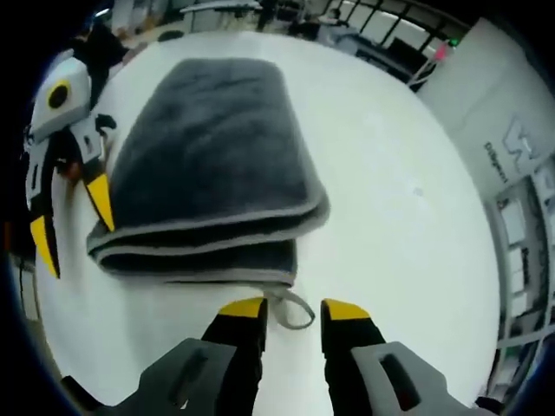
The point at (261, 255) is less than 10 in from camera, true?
Yes
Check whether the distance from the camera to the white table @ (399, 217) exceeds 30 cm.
No
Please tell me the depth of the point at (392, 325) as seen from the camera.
That's 15.0 cm.
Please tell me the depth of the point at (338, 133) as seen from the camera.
23.2 cm.
